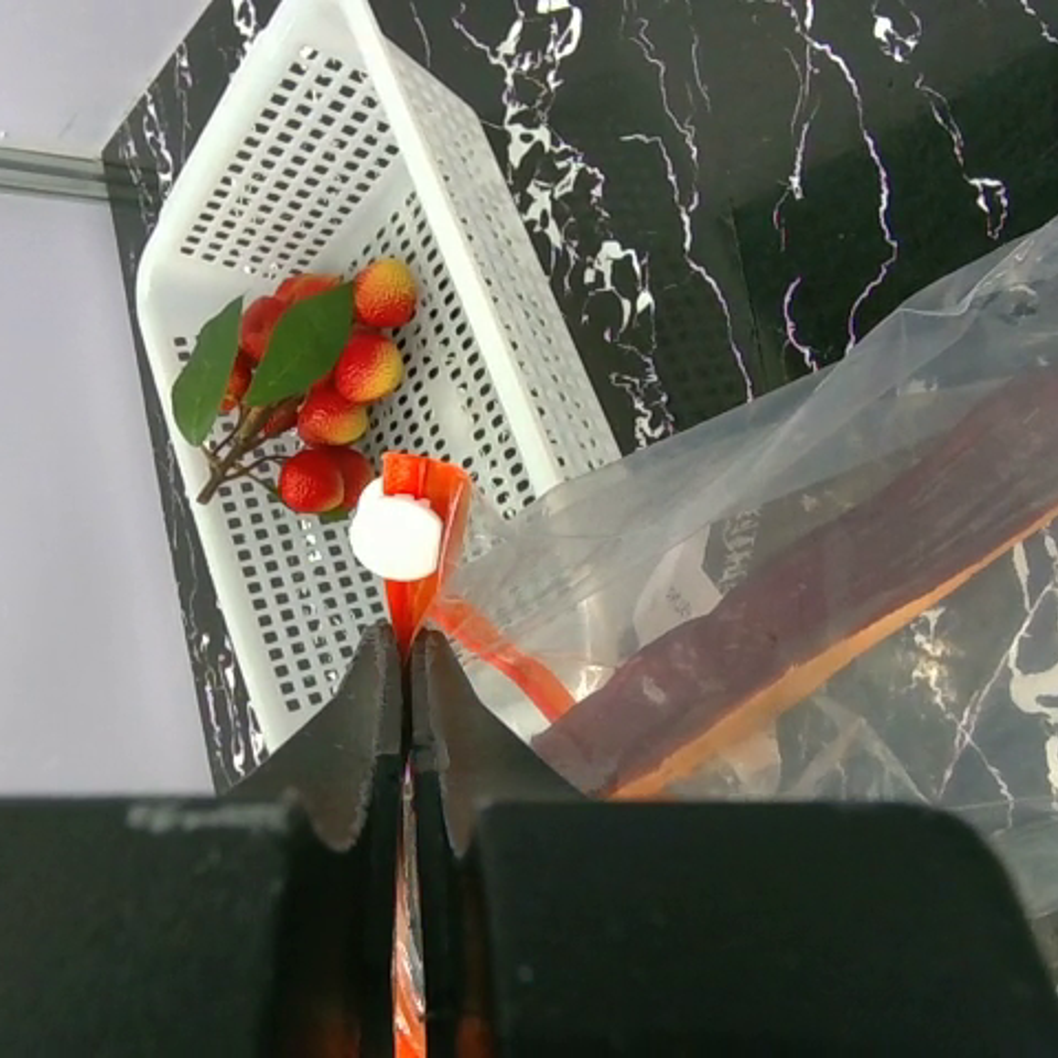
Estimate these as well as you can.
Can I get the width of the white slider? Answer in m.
0.015 m.
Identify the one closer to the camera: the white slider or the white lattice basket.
The white slider.
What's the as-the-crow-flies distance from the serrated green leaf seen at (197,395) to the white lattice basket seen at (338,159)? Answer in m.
0.154 m.
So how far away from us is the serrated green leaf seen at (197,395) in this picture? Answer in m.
0.453 m.
